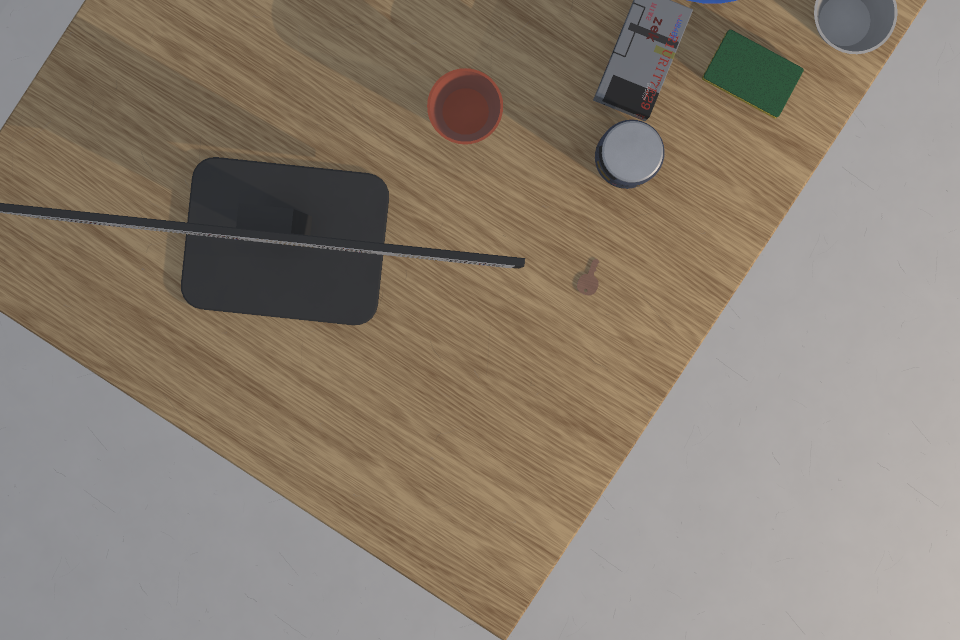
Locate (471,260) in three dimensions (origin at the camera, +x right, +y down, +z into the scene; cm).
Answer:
(-0.8, -5.6, 226.3)

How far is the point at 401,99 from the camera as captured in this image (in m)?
2.69

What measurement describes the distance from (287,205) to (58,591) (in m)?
1.02

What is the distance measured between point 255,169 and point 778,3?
0.61 meters

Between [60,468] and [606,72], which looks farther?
[60,468]

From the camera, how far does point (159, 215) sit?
2.69 metres

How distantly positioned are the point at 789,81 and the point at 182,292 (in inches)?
27.97

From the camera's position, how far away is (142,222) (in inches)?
89.05

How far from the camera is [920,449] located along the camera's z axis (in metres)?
3.47

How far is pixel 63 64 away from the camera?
8.823ft

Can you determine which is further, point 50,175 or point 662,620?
point 662,620

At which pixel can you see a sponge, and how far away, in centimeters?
(752, 74), 266.4 centimeters

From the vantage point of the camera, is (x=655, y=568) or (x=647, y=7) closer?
(x=647, y=7)

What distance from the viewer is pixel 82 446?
3466 millimetres

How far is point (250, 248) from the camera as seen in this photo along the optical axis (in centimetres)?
268.2

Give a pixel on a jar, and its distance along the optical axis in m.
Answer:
(629, 154), 2.573 m

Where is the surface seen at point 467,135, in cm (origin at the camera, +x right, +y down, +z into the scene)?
(-1.4, -20.4, 267.6)

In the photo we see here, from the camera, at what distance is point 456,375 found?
8.840ft

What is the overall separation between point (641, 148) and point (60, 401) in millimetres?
1217
